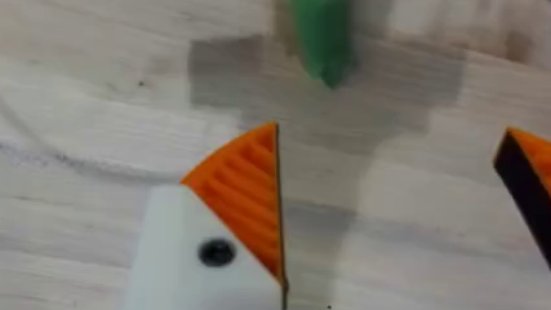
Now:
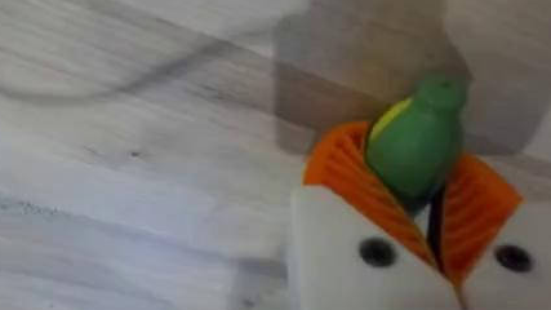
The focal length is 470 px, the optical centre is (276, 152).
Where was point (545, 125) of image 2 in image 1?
[400, 4]
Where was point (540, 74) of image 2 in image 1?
out of view
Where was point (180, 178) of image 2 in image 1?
[174, 101]
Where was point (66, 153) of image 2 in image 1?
[93, 92]
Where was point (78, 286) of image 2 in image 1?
[100, 245]
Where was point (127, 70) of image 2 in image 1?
[133, 13]
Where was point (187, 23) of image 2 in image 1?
out of view
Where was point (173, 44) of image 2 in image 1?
out of view
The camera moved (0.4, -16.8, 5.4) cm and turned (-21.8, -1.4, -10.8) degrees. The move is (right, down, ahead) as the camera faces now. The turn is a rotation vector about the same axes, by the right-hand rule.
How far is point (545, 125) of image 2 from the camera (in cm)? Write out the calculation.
Match in image 1: (400, 4)
Lens distortion: small
With the camera's turn undone = (400, 4) rotated by (21.8, 1.4, 10.8) degrees = (492, -197)
Disparity in y = -197 − 125 = -322 px
Pixels from centre = -197 − 152 = -349 px
Depth = (focal length × move down − pixels from centre × move ahead) / disparity = (470 × (-16.8) − (-349) × 5.4) / (-322) = (-7896 − (-1884.6)) / (-322) = -6011.4 / (-322) = 18.7 cm
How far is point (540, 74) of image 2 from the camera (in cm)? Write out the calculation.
Match in image 1: out of view, so can't triangulate
Estimated depth ≈ 17.2 cm
